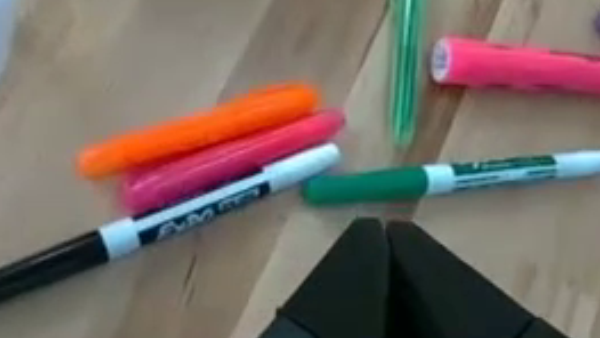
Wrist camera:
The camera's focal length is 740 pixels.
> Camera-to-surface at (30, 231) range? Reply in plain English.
Roughly 24.8 centimetres from the viewpoint.
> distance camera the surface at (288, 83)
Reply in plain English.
The surface at (288, 83) sits about 28.4 centimetres away.
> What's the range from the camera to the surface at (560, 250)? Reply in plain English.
Estimated at 30.2 centimetres.
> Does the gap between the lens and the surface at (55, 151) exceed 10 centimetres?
Yep.
